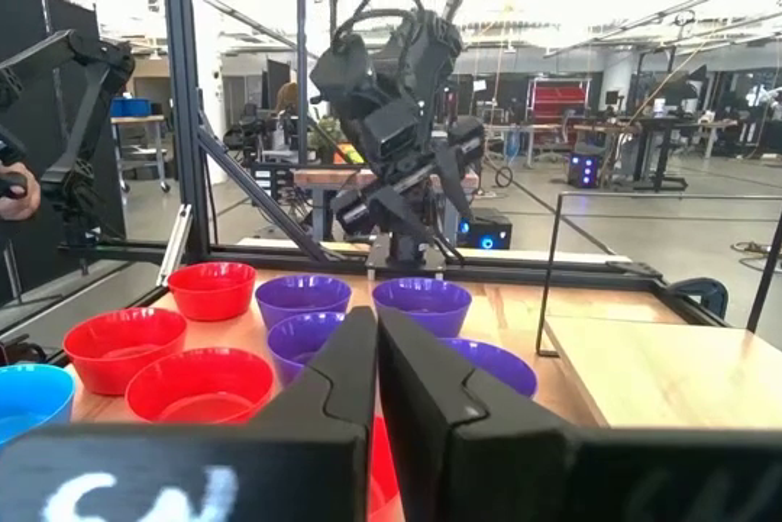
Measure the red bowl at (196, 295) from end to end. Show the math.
True span: about 11.8 cm
Edges: (173, 292), (252, 292)
Span in the image = 252 - 173 = 79 px
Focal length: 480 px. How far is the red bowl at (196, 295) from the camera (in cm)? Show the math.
Depth = focal length * true span / span in the image = 480 * 11.8 / 79 = 71.7 cm
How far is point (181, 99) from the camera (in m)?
0.889
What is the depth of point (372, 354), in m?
0.083
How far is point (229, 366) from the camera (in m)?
0.518
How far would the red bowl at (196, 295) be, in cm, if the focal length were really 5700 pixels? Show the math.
Depth = focal length * true span / span in the image = 5700 * 11.8 / 79 = 851.4 cm
